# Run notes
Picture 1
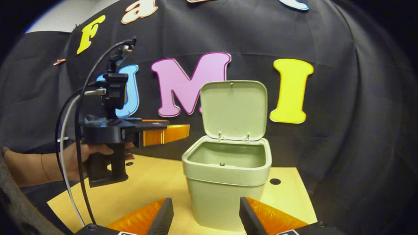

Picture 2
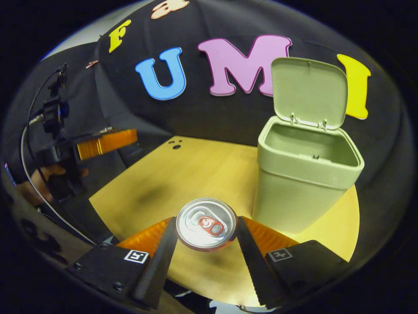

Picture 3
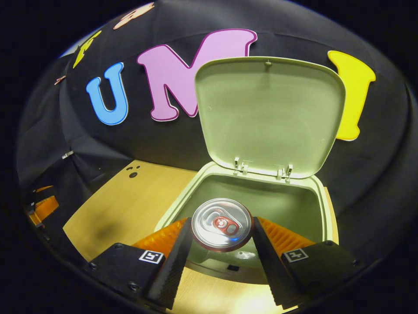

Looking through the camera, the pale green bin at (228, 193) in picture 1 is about 25.3 centimetres away.
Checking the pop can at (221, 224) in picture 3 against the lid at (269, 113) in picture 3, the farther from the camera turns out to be the lid.
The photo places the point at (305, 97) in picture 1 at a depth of 49.5 centimetres.
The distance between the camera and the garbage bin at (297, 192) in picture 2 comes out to 18.7 centimetres.
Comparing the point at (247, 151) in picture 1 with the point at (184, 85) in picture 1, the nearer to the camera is the point at (247, 151) in picture 1.
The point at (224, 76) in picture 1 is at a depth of 54.5 centimetres.
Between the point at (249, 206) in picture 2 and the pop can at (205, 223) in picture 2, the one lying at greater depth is the point at (249, 206) in picture 2.
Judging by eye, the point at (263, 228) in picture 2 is 10.8 centimetres from the camera.
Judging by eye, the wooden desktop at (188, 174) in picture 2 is 54.3 centimetres from the camera.
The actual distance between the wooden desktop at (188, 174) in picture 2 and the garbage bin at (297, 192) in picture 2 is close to 42.2 centimetres.
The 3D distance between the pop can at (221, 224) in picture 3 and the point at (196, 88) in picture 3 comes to 17.8 centimetres.
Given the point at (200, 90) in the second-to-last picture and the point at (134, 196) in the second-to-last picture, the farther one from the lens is the point at (200, 90) in the second-to-last picture.
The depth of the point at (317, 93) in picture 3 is 10.3 centimetres.
